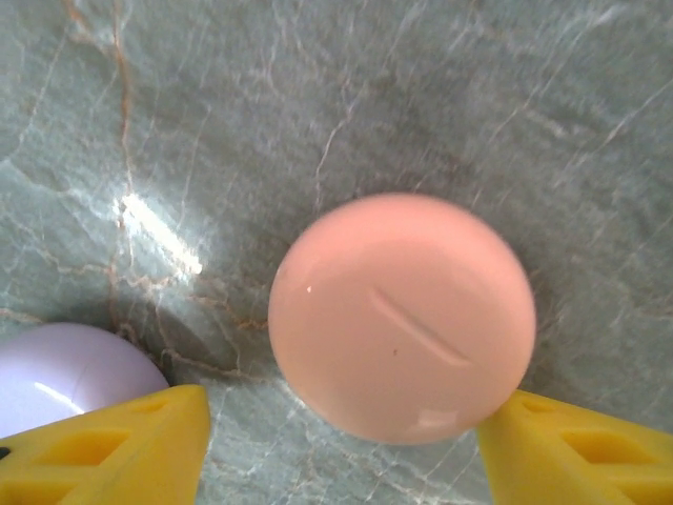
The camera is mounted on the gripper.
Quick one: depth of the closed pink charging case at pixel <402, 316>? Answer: 6.9 centimetres
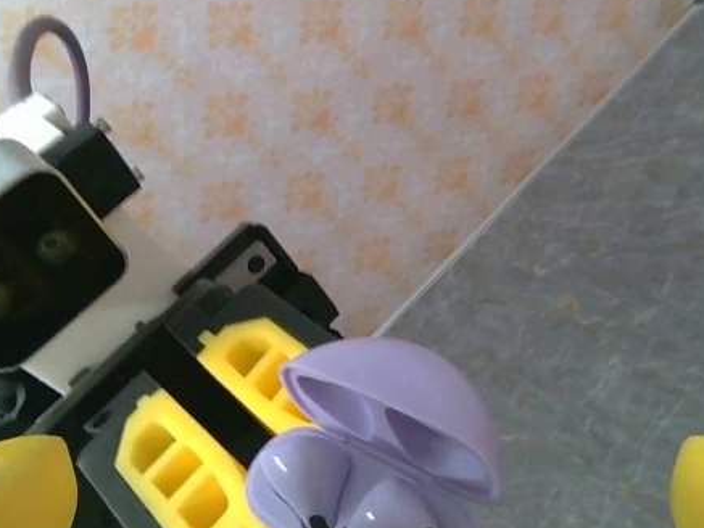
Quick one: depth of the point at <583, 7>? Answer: 74.5 centimetres
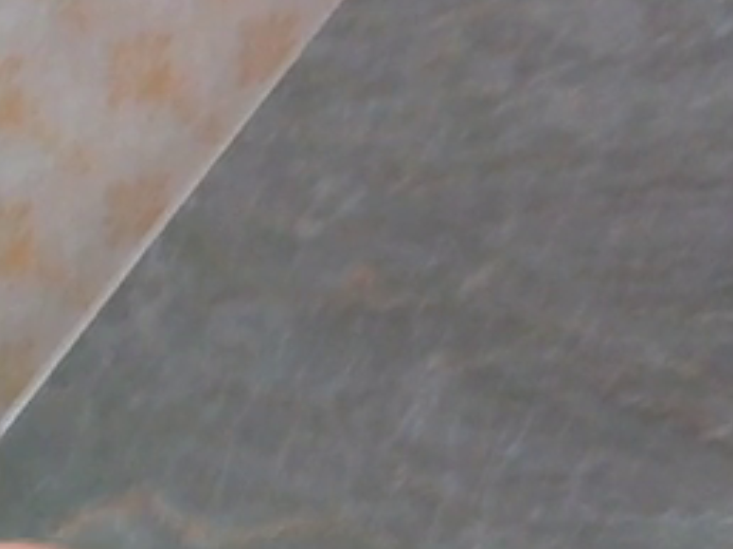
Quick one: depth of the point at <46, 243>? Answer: 77.1 centimetres
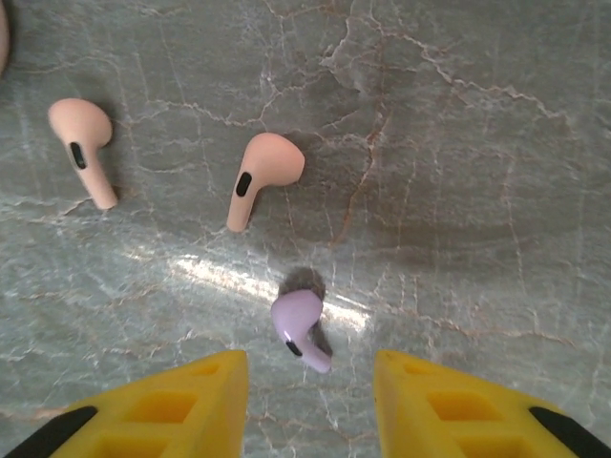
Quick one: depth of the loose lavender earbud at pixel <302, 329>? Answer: 11.4 centimetres
